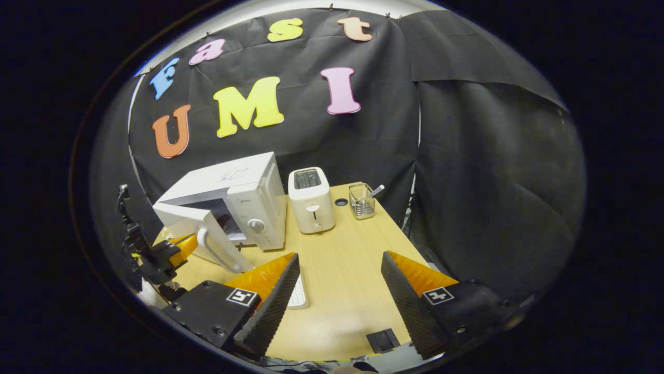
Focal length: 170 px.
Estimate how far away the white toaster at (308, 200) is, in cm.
50.6
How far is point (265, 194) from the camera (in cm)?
39.6
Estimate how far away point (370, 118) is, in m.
0.78
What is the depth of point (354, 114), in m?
0.76
